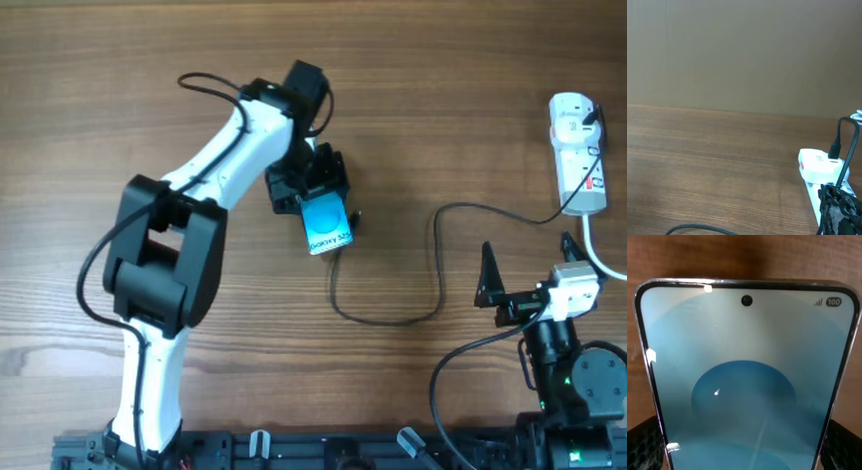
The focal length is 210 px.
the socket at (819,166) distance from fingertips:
28.2 centimetres
